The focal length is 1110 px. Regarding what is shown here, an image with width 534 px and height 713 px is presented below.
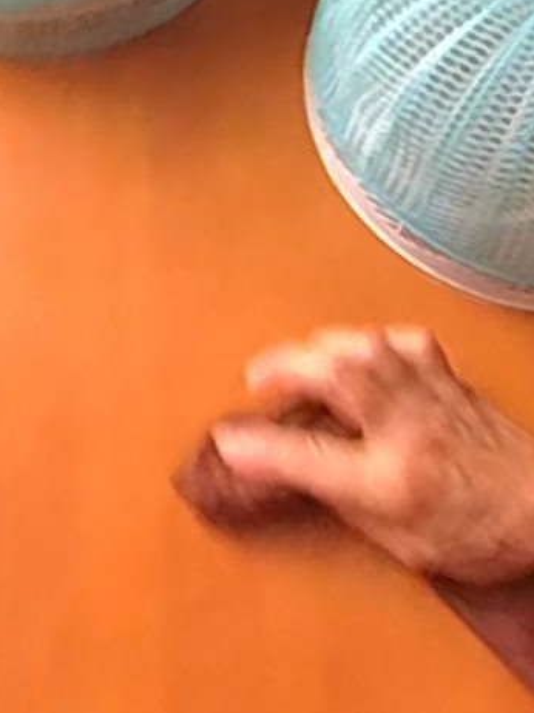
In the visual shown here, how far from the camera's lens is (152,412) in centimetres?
52.0

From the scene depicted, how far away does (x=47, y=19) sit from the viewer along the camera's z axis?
548 mm

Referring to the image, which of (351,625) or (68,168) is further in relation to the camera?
(68,168)

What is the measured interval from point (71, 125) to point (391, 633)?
29.2cm

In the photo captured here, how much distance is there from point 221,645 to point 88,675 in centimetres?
5.8

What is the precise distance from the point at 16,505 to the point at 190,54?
246 mm

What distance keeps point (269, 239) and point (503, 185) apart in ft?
0.403

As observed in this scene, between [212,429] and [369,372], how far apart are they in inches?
3.06

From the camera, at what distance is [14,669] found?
49.3 cm

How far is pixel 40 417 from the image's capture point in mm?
521

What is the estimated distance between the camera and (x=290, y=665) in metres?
0.489

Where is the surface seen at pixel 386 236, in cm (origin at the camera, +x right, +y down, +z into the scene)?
(5.9, -5.9, 54.1)

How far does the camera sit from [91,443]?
0.518 metres

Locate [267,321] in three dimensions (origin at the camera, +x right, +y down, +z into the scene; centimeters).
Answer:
(0.0, -1.7, 53.1)

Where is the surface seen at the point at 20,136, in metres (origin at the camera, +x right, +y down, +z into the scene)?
(-0.127, -0.114, 0.565)

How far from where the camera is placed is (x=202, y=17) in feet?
1.909

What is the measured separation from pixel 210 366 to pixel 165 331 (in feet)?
0.092

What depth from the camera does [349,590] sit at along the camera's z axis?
49.2 cm

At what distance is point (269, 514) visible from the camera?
48.7cm
